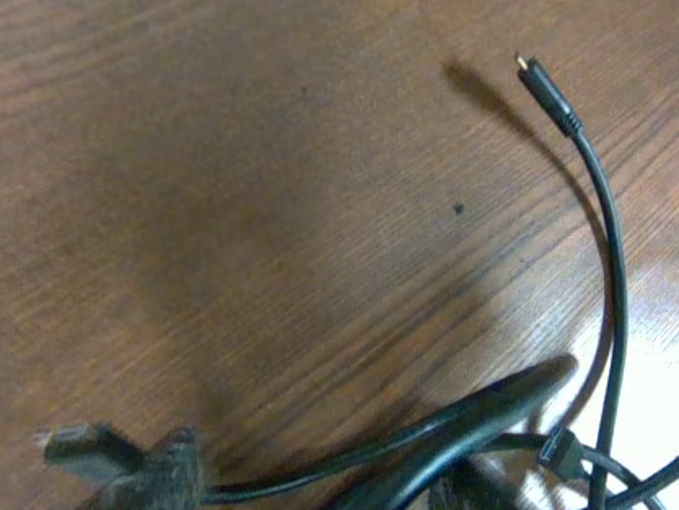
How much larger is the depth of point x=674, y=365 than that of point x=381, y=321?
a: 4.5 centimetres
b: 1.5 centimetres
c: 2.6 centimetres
a: 4.5 centimetres
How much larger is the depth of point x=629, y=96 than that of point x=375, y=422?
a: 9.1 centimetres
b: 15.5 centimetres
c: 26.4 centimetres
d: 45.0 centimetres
a: 9.1 centimetres
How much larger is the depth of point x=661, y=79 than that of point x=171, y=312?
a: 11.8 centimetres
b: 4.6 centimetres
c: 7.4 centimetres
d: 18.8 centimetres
a: 11.8 centimetres
